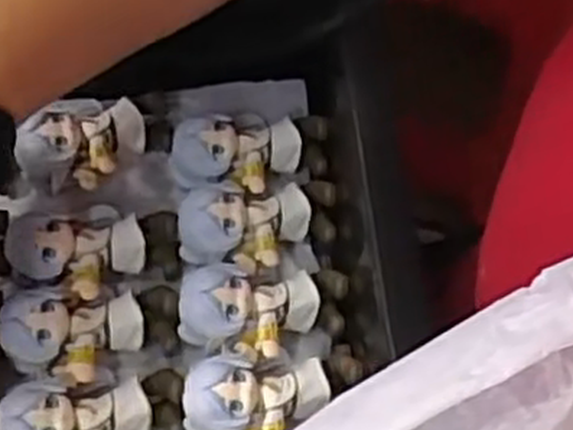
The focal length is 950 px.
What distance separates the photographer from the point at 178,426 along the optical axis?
339mm

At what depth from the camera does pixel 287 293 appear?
0.351 meters

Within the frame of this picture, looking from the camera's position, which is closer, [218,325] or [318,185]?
[218,325]

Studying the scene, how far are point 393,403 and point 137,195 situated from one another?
21.0cm

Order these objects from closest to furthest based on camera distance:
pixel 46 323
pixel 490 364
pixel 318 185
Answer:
pixel 490 364, pixel 46 323, pixel 318 185

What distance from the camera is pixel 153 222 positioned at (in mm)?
371

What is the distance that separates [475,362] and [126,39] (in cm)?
17.8

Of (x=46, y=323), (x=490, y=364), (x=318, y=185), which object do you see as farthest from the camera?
(x=318, y=185)

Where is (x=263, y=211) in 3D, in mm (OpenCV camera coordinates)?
(-9, -1, 364)

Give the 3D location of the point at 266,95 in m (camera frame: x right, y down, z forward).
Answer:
(-0.008, -0.050, 0.406)

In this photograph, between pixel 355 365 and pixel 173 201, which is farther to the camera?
pixel 173 201

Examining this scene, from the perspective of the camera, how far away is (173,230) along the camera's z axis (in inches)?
14.55

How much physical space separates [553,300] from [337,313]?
0.161 meters

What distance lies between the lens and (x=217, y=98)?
0.407 m

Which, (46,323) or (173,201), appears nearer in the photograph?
(46,323)

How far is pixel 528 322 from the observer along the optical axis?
207mm

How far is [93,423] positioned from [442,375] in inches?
6.15

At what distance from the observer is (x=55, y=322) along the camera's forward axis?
0.338m

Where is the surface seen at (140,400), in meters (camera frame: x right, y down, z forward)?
(-0.050, 0.064, 0.329)

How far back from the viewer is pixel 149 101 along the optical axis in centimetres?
39.8

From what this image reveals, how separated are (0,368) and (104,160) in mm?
88

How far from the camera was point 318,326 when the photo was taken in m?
0.364

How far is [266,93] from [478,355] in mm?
220
